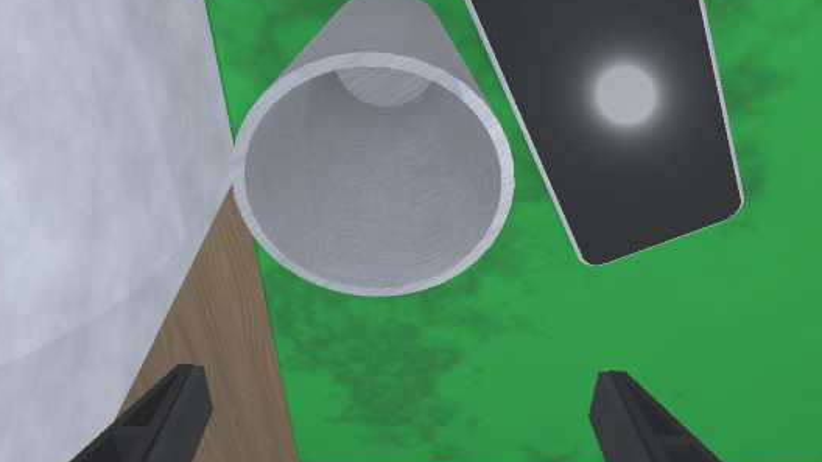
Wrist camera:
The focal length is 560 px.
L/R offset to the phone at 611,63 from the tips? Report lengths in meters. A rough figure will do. right 0.08 m
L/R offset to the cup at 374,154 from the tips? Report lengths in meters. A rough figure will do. left 0.01 m
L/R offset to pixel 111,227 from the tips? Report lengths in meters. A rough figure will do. left 0.23 m
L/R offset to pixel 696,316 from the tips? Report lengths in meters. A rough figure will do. right 0.16 m
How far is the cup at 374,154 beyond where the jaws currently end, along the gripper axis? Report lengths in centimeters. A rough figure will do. 11 cm
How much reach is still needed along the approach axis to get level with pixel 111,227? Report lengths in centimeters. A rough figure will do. 30 cm
